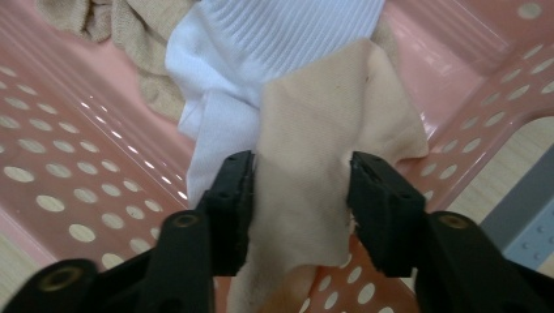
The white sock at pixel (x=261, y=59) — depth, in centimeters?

About 12.4cm.

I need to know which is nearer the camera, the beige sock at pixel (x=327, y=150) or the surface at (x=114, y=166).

The beige sock at pixel (x=327, y=150).

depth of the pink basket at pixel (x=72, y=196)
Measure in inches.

About 4.2in.

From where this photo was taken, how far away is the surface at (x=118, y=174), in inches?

About 5.6in.

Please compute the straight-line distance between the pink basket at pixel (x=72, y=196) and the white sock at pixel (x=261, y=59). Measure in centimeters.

About 9.3cm.

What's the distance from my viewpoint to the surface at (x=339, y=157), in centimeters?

About 9.8cm.

